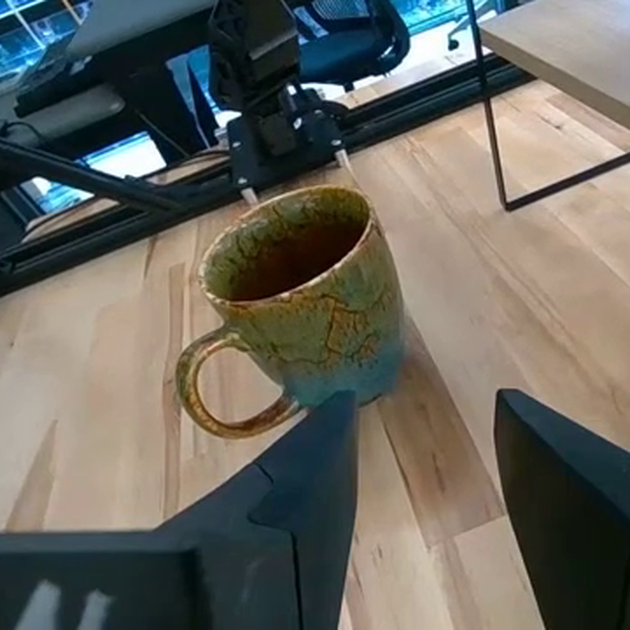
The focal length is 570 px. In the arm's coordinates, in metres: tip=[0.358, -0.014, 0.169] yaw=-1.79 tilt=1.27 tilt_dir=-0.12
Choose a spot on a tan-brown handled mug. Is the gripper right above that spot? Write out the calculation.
Tan-brown handled mug: at (301, 305)
Where the gripper would land: below the image
Gap right in the image ~ -0.072 m
Gap up in the image ~ 0.145 m
Image right, in the arm's axes = (cos(yaw), sin(yaw)) = (cos(-1.79), sin(-1.79)) = (-0.217, -0.976)
Image up, in the arm's axes = (-sin(yaw), cos(yaw)) = (0.976, -0.217)
Move = gap right * image right + gap up * image up = -0.072 * (-0.217, -0.976) + 0.145 * (0.976, -0.217) = (0.157, 0.039) m
Goal = tip + move = (0.358, -0.014) + (0.157, 0.039) = (0.515, 0.025) m
Length of the move = sqrt(0.157**2 + 0.039**2) = 0.162 m
Lined up (within 0.02 m)? 0.162 >= 0.02, so no
